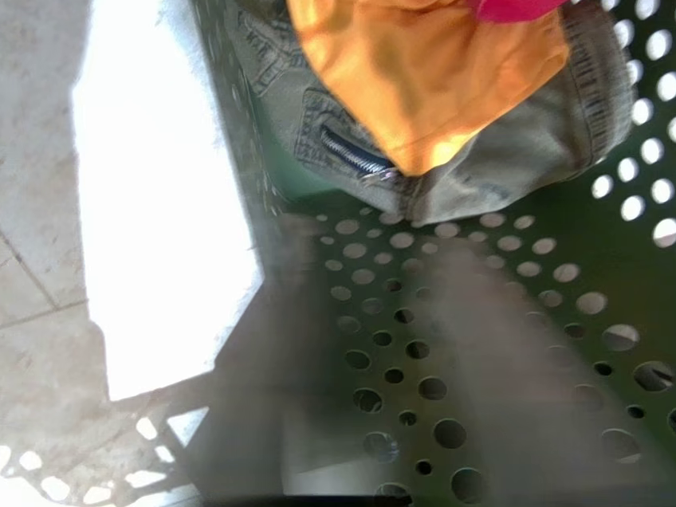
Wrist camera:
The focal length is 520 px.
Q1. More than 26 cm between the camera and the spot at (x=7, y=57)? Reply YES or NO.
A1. YES

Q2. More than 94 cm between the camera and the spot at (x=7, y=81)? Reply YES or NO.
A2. NO

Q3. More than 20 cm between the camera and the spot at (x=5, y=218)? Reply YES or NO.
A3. YES

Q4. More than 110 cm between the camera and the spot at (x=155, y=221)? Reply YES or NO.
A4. NO

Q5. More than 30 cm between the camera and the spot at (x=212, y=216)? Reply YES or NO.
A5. YES

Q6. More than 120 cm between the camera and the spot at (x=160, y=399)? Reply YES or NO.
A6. NO

